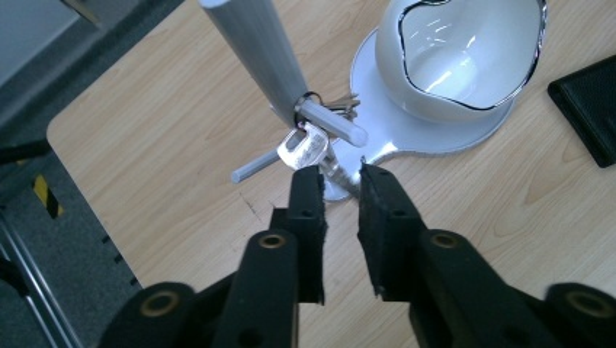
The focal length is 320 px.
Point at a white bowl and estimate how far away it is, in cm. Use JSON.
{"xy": [458, 47], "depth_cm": 32.4}
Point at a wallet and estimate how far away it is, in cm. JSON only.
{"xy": [583, 92], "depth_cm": 29.9}
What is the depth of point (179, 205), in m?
0.36
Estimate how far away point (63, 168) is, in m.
1.13
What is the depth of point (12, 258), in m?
1.09
